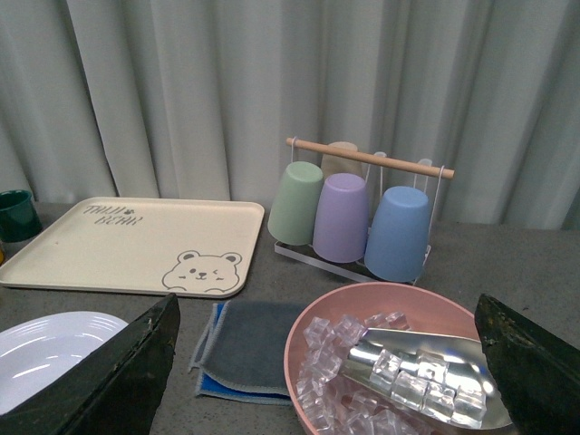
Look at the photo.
1. Please say if the scoop at [399, 363] is on the left or right of the tool.
right
2. The scoop at [399, 363] is how far from the camera? A rough figure will do.
12 inches
3. Would you say the end effector should go up or down, in its camera view, to point directly at the scoop at [399, 363]?
down
